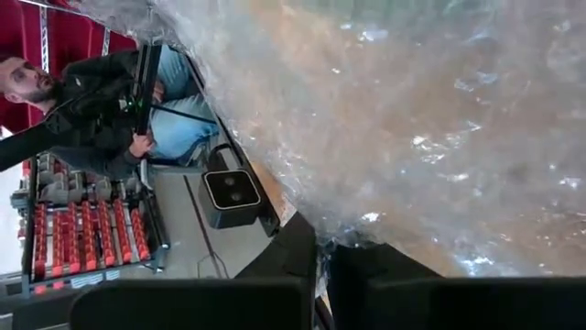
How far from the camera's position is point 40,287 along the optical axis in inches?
98.90

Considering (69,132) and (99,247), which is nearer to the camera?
(69,132)

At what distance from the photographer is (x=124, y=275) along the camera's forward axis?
2.933 m

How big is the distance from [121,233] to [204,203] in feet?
11.045

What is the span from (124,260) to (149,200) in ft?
2.473

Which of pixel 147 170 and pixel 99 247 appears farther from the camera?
pixel 99 247

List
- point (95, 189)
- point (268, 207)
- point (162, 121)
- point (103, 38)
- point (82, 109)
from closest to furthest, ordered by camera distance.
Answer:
point (268, 207), point (82, 109), point (162, 121), point (103, 38), point (95, 189)

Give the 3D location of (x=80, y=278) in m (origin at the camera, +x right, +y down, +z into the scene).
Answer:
(-1.908, 1.011, 2.660)

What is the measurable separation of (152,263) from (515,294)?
137.05 inches

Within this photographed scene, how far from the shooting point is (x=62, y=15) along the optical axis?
189.2 centimetres

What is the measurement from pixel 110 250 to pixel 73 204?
2.363 ft

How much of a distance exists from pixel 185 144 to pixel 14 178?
3.119 metres

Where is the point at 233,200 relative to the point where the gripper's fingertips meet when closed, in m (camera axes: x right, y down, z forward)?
(-0.060, 0.011, 0.147)

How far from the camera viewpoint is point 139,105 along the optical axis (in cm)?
64.3

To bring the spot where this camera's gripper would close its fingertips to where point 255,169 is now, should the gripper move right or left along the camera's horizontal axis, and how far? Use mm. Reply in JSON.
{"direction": "left", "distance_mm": 46}

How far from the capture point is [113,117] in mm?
639

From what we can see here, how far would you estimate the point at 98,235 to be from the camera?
3000mm

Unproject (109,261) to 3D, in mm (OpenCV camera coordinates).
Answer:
(-1751, 919, 2840)

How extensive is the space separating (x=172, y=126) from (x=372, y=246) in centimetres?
116.7

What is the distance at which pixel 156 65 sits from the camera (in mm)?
585

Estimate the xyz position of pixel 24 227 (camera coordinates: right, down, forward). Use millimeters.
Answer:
(-2541, 586, 2802)

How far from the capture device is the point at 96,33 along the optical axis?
6.617ft

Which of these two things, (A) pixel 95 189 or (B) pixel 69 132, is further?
(A) pixel 95 189

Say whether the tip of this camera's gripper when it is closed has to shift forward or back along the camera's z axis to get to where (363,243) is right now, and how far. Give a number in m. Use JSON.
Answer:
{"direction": "back", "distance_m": 0.037}

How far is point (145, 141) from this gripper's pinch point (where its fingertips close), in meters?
1.222

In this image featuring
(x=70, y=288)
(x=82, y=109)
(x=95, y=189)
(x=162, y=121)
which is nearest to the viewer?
(x=82, y=109)

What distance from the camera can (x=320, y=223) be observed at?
0.083 m
